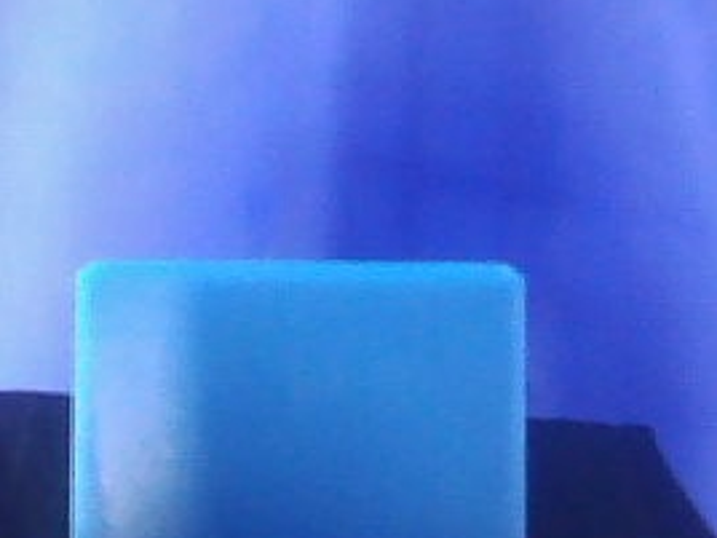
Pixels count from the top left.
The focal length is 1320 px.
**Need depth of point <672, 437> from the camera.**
36.4 cm

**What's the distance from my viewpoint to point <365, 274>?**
9.9 cm

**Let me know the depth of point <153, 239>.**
34.6 cm

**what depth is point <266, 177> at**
36.4 cm

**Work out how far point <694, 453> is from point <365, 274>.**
28.3 cm

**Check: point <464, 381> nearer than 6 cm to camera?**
no

